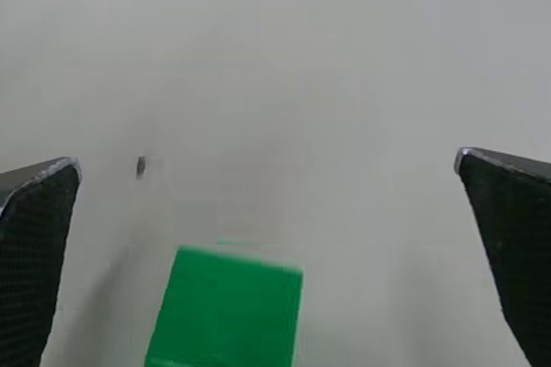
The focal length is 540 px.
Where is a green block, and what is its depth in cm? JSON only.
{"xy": [219, 360], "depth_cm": 9.9}
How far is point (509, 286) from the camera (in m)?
0.086
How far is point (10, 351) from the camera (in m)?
0.069
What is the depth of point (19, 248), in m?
0.072
